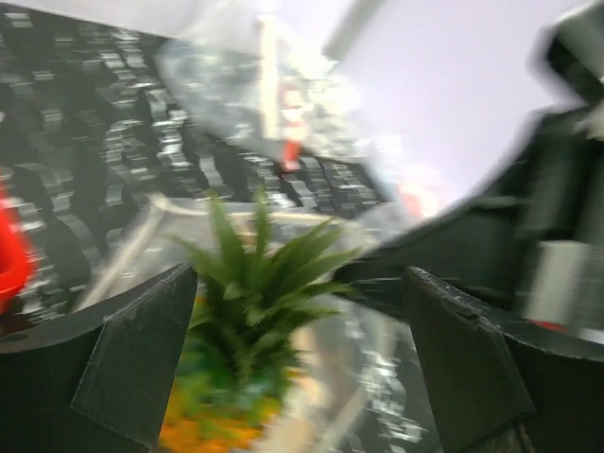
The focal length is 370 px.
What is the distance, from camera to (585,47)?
0.506 feet

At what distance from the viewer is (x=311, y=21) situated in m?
0.74

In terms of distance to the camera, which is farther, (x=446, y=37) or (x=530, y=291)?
(x=446, y=37)

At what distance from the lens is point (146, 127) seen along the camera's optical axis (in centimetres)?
48.0

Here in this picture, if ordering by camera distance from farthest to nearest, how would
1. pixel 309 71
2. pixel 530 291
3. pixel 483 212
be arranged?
pixel 309 71, pixel 483 212, pixel 530 291

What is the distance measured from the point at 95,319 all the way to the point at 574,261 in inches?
5.75

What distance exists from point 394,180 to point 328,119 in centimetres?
17.5

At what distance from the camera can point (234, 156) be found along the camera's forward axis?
1.774 ft

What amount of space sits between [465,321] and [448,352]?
0.053 ft

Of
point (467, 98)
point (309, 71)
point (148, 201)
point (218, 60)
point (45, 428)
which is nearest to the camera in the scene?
point (45, 428)

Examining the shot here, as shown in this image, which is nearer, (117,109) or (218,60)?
(117,109)

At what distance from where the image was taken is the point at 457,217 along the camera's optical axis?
159mm

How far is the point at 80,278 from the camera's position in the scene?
0.33m

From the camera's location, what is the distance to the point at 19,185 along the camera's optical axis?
1.155ft

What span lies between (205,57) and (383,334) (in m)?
0.48

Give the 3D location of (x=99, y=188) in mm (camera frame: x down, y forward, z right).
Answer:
(-41, 396, -218)

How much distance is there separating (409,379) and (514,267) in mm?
382

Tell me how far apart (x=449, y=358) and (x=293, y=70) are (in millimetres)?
671

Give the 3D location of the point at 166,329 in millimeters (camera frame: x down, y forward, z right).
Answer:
(33, 118, -44)

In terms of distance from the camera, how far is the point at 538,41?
554 mm

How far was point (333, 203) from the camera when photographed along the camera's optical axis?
1.977 ft

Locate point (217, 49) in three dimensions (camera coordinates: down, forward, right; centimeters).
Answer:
(-27.1, 56.4, -12.9)

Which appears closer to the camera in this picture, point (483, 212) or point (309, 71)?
point (483, 212)
